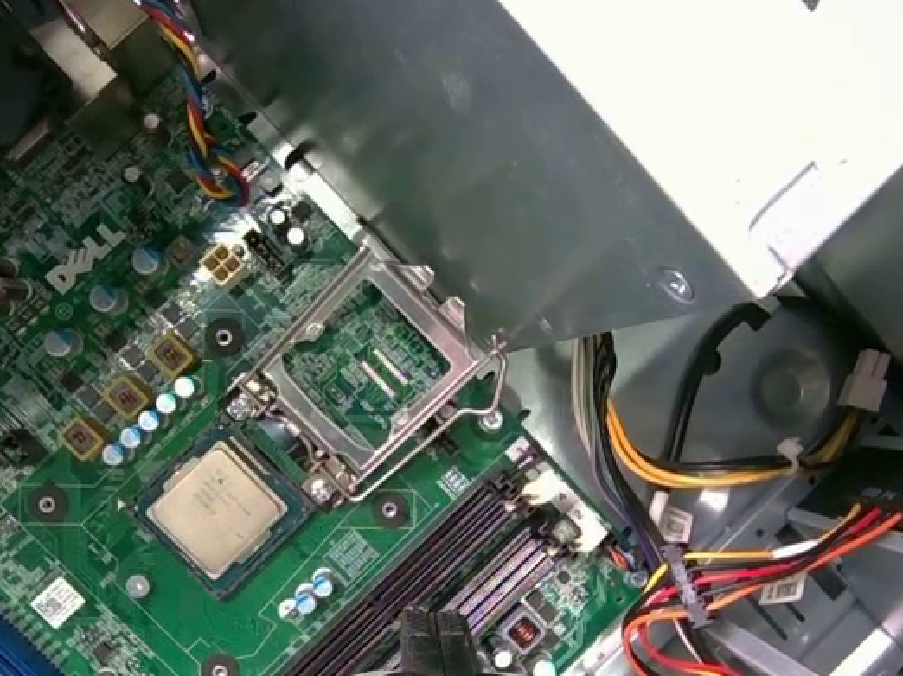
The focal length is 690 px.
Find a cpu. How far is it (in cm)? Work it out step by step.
Location: (220, 510)
Opposite edges: (177, 471), (255, 549)
Span in pixels = sqrt((255 - 177)**2 + (549 - 471)**2) = 110 px
Actual span ~ 3.4 cm
Depth = focal length * actual span / span in pixels = 690 * 3.4 / 110 = 21.3 cm
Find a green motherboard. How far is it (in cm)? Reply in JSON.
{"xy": [12, 322], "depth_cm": 20.6}
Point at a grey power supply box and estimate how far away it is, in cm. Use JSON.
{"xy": [582, 153], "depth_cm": 8.7}
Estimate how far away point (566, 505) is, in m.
0.214
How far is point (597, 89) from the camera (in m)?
0.077
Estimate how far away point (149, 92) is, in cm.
20.3
